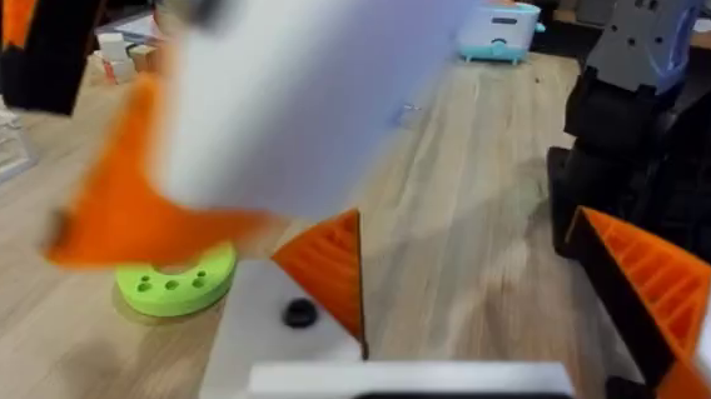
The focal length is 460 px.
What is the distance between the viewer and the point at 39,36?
0.144 metres

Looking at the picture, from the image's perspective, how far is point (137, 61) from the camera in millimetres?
669

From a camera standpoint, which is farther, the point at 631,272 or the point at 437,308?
the point at 437,308

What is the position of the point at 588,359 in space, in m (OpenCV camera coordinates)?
(0.172, 0.118, 0.333)

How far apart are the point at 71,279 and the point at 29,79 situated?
0.864ft

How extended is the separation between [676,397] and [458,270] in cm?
29.0

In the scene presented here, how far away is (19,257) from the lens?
0.376m

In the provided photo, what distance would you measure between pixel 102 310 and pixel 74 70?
0.788ft

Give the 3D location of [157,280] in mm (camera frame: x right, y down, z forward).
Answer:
(-147, 60, 340)

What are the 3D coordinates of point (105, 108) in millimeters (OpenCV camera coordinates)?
(-320, -117, 590)

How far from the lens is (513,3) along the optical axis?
0.779 m

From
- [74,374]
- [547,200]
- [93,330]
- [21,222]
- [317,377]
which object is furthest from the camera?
[547,200]

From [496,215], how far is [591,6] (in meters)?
1.550

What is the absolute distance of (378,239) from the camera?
0.422m

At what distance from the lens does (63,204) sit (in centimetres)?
43.3

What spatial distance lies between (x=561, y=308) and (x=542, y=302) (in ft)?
0.050

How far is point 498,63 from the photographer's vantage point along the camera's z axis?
32.33 inches

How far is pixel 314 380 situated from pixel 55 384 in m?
0.279

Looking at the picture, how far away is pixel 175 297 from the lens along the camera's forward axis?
33.1 centimetres

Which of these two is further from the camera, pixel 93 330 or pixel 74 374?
pixel 93 330

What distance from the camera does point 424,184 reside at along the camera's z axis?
500 mm

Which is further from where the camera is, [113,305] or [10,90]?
[113,305]

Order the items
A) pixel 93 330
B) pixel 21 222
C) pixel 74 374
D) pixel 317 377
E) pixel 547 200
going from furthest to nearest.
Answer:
pixel 547 200
pixel 21 222
pixel 93 330
pixel 74 374
pixel 317 377
